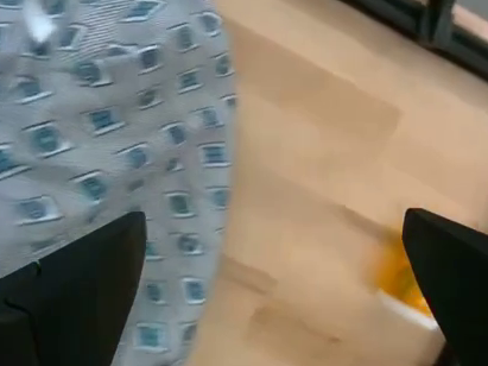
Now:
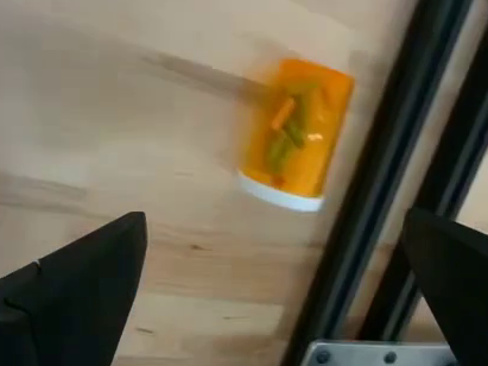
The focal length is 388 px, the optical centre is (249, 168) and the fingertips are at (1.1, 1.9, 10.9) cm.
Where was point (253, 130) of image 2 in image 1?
[388, 263]
